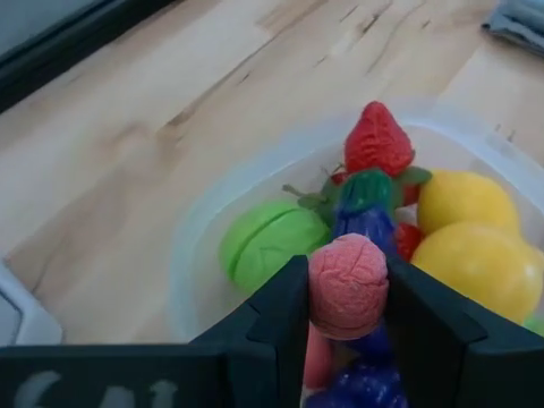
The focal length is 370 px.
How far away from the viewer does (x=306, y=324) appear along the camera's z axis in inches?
3.45

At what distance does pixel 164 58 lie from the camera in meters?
0.283

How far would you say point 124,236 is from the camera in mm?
212

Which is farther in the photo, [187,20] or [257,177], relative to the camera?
[187,20]

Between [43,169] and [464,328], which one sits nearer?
[464,328]

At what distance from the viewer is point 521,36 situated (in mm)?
254

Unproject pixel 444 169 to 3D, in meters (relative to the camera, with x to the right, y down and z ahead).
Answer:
(0.087, -0.017, 0.176)

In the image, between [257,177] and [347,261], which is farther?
[257,177]

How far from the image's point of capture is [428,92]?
0.247 metres

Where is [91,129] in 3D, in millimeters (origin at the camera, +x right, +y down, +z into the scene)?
(-117, -48, 253)

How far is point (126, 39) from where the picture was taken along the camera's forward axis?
0.973ft

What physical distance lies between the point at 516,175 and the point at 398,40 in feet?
0.531

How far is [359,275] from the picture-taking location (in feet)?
0.299

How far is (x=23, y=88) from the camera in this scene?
0.883 feet

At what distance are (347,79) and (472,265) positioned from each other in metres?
0.179

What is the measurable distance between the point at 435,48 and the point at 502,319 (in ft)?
0.861

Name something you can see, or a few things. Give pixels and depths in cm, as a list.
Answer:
- red strawberry (380, 138): 16.1 cm

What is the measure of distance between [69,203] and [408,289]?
21.0 centimetres
